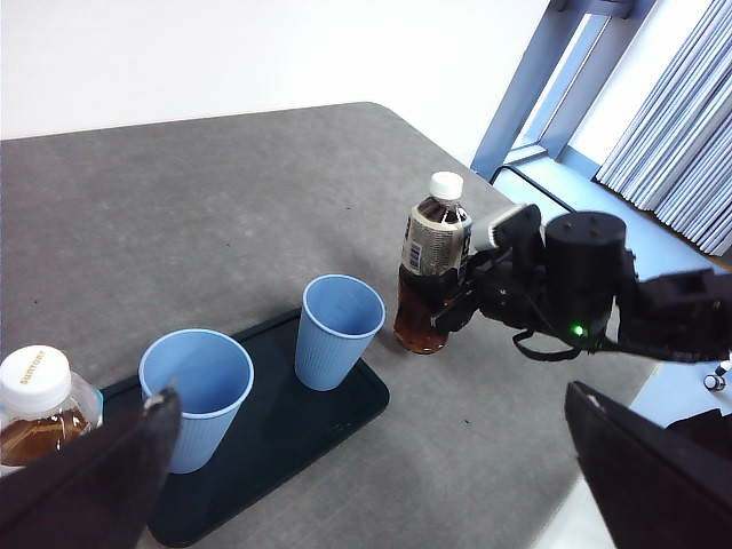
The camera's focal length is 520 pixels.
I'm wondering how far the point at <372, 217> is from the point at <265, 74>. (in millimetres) 340 mm
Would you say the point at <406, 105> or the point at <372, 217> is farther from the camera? the point at <406, 105>
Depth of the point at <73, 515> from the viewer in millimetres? 86 mm
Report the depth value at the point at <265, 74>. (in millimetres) 939 mm
